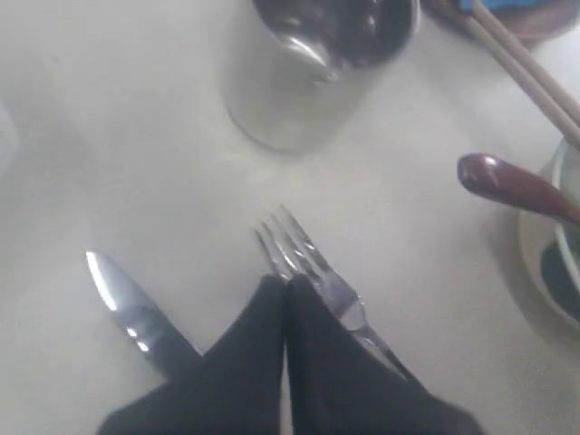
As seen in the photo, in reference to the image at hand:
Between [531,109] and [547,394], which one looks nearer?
[547,394]

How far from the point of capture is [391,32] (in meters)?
0.18

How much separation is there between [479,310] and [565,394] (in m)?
0.06

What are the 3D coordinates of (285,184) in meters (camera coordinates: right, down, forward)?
(-0.001, -0.006, 0.221)

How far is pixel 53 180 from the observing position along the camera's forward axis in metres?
0.20

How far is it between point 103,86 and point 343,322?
0.16 metres

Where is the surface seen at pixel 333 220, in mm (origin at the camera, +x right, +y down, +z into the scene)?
(22, 12, 221)

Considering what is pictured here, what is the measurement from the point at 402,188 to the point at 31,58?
0.20 m

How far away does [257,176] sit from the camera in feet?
0.72

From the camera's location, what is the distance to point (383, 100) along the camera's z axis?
24.8 centimetres

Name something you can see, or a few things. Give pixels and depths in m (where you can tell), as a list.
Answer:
- short steel cup (317, 82)
- pale cream table (137, 163): 0.215 m
- slim steel fork (304, 258): 0.212 m

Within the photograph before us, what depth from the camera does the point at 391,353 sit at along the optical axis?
20.8 cm

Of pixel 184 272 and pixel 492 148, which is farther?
pixel 492 148

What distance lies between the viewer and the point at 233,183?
21.8 cm

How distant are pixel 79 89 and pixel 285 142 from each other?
103 mm

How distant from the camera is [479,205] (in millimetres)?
240

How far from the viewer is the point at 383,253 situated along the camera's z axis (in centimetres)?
22.2
